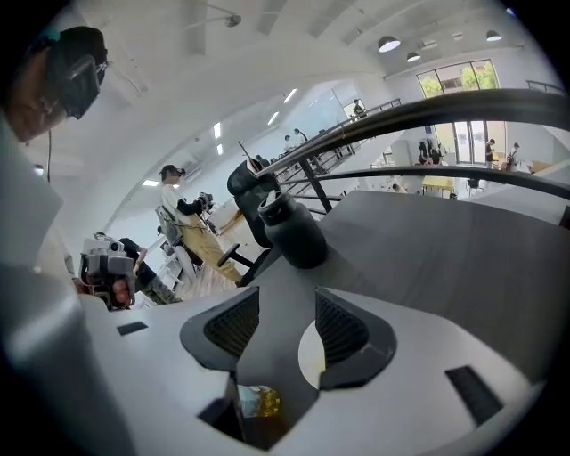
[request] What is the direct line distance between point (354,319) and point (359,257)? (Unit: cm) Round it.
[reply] 28
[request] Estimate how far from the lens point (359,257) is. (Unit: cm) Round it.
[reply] 31
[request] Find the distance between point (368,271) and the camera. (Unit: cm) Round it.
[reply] 27
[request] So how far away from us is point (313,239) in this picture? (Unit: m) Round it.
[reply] 0.34
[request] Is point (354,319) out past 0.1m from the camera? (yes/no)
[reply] no
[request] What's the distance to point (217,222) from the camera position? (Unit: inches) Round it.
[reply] 62
